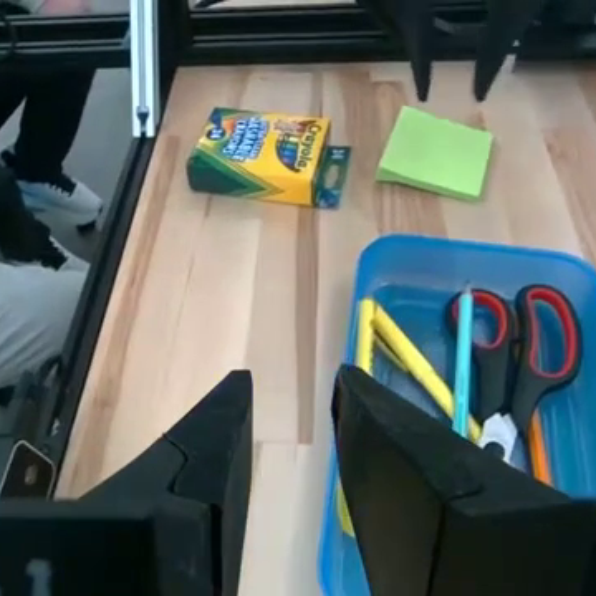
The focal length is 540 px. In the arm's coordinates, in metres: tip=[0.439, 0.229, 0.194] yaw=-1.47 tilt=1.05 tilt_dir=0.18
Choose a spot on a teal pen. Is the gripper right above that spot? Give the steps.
Teal pen: pixel (462, 358)
Going straight down, the gripper lands at: (316, 591)
Gap right in the image ≈ 0.093 m
Gap up in the image ≈ 0.113 m
Image right, in the arm's axes = (cos(yaw), sin(yaw)) = (cos(-1.47), sin(-1.47)) = (0.101, -0.995)
Image up, in the arm's axes = (-sin(yaw), cos(yaw)) = (0.995, 0.101)
Move = gap right × image right + gap up × image up = 0.093 × (0.101, -0.995) + 0.113 × (0.995, 0.101) = (0.122, -0.081) m
Goal = tip + move = (0.439, 0.229) + (0.122, -0.081) = (0.561, 0.148) m
Length of the move = √(0.122² + (-0.081)²) = 0.146 m
Lined up (within 0.02 m)? 0.146 ≥ 0.02, so no
